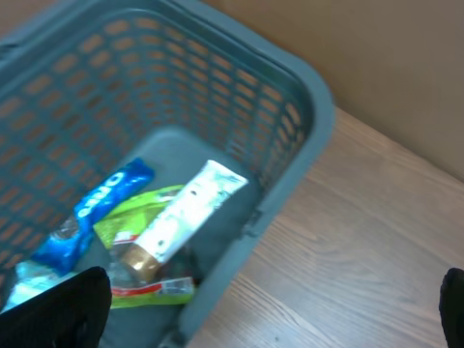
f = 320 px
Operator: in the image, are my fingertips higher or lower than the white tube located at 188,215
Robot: Lower
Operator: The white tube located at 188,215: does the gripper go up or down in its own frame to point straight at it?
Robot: down
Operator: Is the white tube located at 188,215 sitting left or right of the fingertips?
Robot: left
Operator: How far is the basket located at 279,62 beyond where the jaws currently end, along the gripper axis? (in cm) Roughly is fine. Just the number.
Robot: 26
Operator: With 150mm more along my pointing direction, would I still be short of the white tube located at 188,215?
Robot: Yes
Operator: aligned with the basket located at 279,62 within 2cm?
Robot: No
